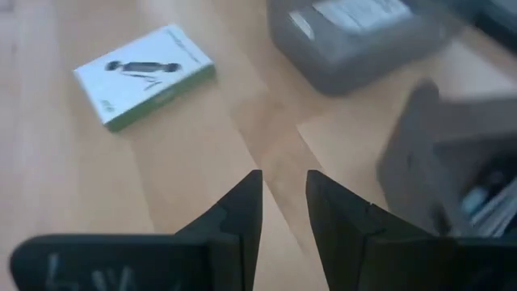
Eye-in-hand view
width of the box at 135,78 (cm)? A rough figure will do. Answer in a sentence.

For the box at 135,78, the width is 11 centimetres.

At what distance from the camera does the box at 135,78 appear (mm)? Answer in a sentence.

From the viewpoint of this photo, the box at 135,78 is 253 millimetres away.

